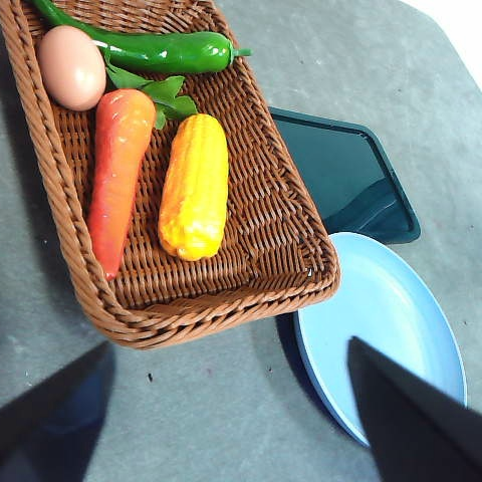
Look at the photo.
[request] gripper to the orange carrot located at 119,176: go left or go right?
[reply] left
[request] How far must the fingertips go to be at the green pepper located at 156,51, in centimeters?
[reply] 31.7 cm
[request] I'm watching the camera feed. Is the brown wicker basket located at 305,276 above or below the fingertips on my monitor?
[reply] above
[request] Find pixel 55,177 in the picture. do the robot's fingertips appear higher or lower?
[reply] lower
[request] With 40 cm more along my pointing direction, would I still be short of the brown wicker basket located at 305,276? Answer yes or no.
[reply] no
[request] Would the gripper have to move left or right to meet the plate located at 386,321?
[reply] right
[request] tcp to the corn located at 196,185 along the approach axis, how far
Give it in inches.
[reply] 7.7 in
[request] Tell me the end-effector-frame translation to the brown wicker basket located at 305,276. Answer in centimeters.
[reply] right: 5.2 cm, down: 7.0 cm and forward: 19.8 cm
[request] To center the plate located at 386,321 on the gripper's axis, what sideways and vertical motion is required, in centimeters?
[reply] right: 14.9 cm and down: 16.0 cm
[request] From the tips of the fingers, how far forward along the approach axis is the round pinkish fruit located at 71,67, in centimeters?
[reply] 22.5 cm
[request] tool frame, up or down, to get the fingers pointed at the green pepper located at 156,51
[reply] up
